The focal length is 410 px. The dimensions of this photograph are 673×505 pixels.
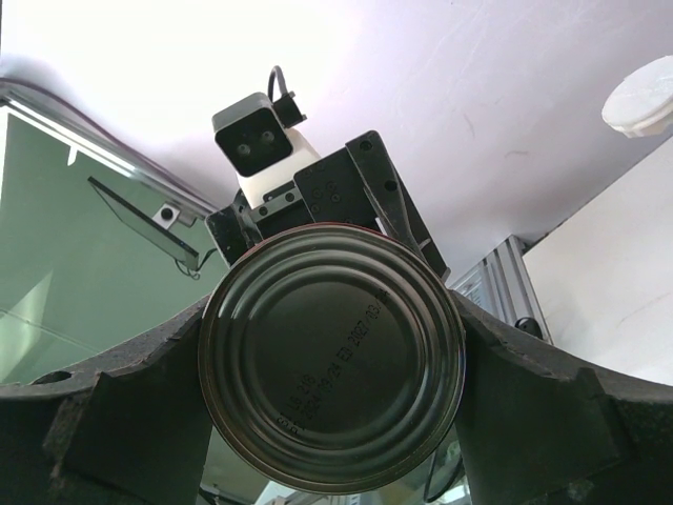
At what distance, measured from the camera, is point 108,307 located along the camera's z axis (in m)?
1.340

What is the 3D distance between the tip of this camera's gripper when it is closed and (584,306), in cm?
52.3

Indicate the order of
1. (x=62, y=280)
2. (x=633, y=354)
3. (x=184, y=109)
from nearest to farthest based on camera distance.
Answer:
(x=633, y=354)
(x=184, y=109)
(x=62, y=280)

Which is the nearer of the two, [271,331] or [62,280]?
[271,331]

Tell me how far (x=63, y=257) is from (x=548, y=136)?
131.5 centimetres

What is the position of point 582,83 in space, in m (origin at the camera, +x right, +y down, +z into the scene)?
(0.355, -0.247, 0.596)

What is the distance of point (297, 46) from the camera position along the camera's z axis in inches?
23.95

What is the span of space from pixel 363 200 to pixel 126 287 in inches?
48.29

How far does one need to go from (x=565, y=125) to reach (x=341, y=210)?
1.773ft

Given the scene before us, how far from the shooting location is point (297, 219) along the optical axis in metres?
0.279

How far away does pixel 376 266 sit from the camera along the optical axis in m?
0.103

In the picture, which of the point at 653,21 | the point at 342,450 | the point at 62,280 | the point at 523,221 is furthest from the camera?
the point at 62,280

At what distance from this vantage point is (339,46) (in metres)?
0.603

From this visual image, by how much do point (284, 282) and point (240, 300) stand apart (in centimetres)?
1.2

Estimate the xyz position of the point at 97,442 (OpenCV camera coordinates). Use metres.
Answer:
(-0.037, 0.029, 0.062)

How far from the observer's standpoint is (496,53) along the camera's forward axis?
0.587 metres

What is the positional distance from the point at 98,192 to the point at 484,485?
0.744m

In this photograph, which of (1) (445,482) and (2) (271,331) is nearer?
(2) (271,331)

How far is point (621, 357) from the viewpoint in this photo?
47.0cm

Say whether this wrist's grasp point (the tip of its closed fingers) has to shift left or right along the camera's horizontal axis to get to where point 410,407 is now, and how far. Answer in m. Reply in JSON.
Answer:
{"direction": "right", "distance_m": 0.020}

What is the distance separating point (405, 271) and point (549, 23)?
0.615 metres

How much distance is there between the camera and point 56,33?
638 mm

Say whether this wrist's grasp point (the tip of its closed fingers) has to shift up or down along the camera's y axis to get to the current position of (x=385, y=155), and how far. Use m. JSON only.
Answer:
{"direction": "up", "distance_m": 0.075}

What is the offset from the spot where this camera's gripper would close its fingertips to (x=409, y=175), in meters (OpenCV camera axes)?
(0.125, -0.153, 0.578)

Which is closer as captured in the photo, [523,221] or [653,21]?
[653,21]

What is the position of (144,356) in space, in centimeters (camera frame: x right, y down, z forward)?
(-4.1, 2.2, 8.6)

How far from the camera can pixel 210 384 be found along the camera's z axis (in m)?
0.104
